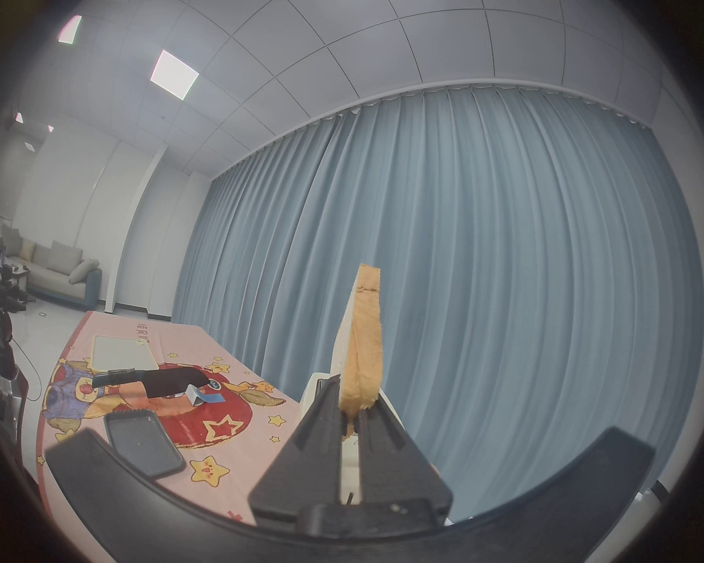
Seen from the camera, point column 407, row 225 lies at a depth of 960 millimetres.
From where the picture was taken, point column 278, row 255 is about 1361 millimetres away.
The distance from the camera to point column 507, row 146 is 737 millimetres.
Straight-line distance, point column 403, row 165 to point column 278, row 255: 1067 millimetres.
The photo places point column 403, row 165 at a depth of 1073 millimetres.
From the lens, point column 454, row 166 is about 886 millimetres away.
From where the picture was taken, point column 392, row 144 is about 1096 millimetres away.
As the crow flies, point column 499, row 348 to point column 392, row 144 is 1320 millimetres.
